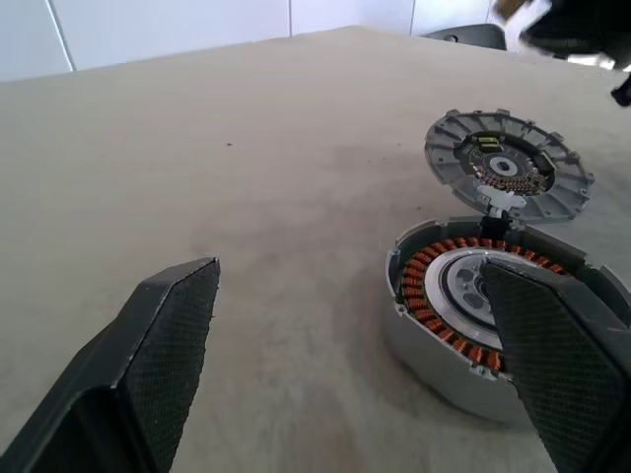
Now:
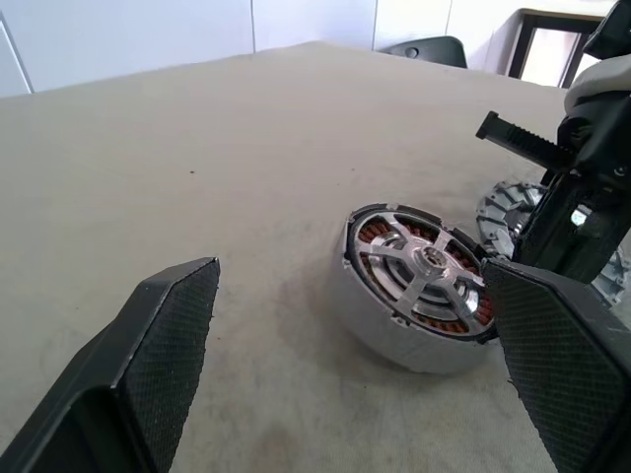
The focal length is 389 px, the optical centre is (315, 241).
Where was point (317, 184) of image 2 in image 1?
[360, 159]
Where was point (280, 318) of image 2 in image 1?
[325, 288]
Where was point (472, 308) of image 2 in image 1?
hidden
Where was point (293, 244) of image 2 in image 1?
[336, 216]
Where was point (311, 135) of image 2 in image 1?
[351, 112]
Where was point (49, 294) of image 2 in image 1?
[89, 255]
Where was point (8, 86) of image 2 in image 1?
[52, 63]
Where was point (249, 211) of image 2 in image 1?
[290, 183]
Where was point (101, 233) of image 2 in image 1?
[140, 199]
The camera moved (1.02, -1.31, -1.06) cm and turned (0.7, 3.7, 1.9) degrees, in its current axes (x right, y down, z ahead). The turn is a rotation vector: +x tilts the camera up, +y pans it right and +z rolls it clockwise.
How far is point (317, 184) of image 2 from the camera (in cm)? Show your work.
Match in image 1: (360, 159)
Lens distortion: small
Without the rotation = (360, 159) rotated by (-0.7, -3.7, -1.9) degrees = (332, 163)
Disparity in y = 163 - 184 = -21 px
Pixels from centre = 163 - 241 = -78 px
Depth = (focal length * move down - pixels from centre * move ahead) / disparity = (389 * (-1.31) - (-78) * (-1.06)) / (-21) = (-509.59 - 82.68) / (-21) = -592.27 / (-21) = 28.2 cm
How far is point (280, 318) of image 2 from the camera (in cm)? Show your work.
Match in image 1: (325, 288)
Lens distortion: small
Without the rotation = (325, 288) rotated by (-0.7, -3.7, -1.9) degrees = (302, 293)
Disparity in y = 293 - 318 = -25 px
Pixels from centre = 293 - 241 = 52 px
Depth = (focal length * move down - pixels from centre * move ahead) / disparity = (389 * (-1.31) - 52 * (-1.06)) / (-25) = (-509.59 - (-55.12)) / (-25) = -454.47 / (-25) = 18.2 cm
